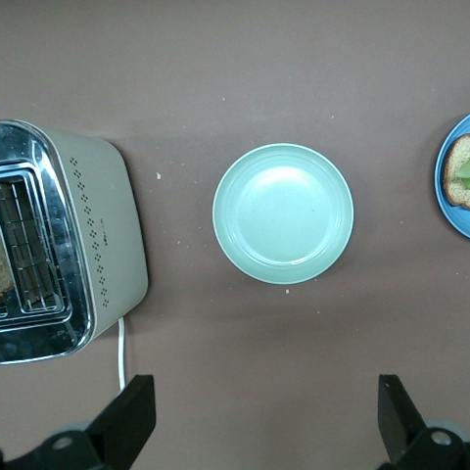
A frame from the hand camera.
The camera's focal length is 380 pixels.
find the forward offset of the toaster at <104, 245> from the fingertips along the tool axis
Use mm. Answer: 274 millimetres along the approach axis.
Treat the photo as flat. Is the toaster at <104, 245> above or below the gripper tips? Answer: The toaster at <104, 245> appears above the gripper tips in the photo.
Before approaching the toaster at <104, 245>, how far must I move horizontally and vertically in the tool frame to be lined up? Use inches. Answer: The gripper should go 8.1 inches left and 1.2 inches up.
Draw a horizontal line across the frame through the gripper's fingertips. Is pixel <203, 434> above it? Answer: No.
